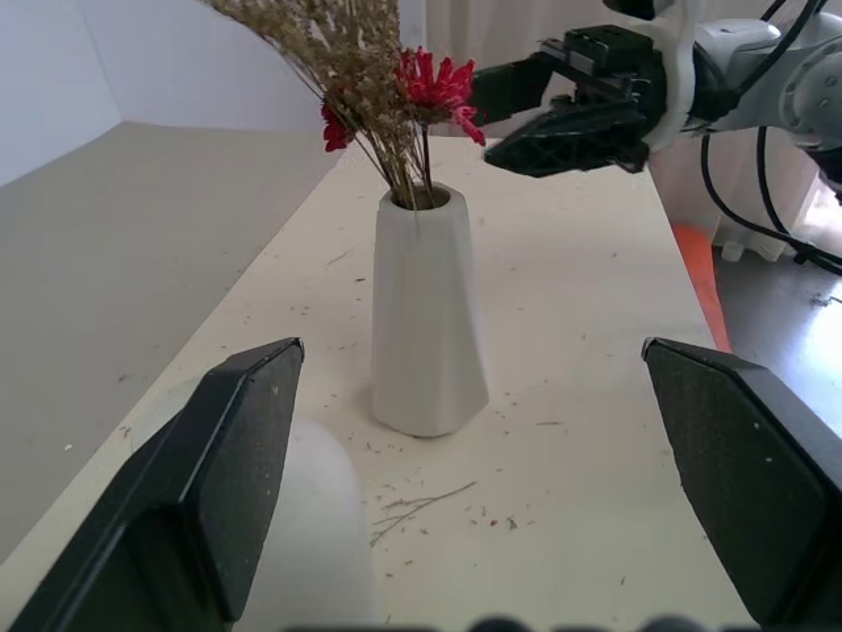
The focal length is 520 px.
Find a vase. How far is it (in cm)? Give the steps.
Position in the image: (428, 371)
Opposite edges: (373, 317), (476, 305)
Size in pixels = √((476 − 373)² + (317 − 305)²) = 104 px
True size ≈ 5.5 cm
Depth = focal length × true size ÷ size in pixels = 520 × 5.5 ÷ 104 = 27.5 cm
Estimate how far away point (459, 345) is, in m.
0.28
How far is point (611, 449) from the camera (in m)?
0.30
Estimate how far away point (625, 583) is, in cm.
24.3
